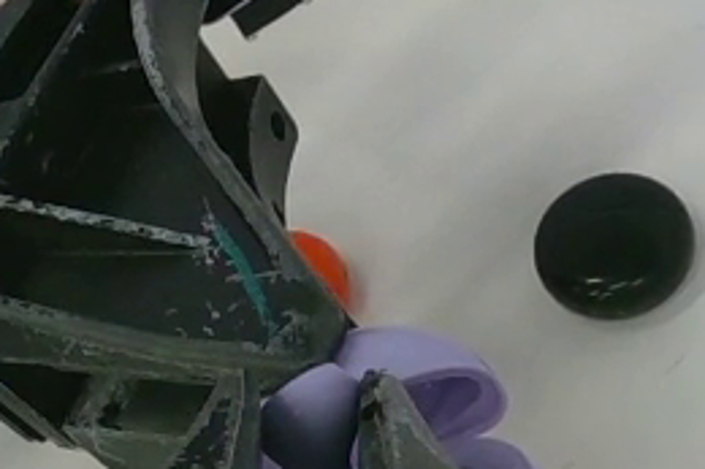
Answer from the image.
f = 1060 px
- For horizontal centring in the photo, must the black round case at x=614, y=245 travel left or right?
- Left
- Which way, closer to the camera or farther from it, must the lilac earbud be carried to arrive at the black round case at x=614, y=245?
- Farther
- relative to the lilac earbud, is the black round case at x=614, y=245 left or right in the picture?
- Right
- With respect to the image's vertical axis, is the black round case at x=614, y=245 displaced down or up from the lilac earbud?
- Up
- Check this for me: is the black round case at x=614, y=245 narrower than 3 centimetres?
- No
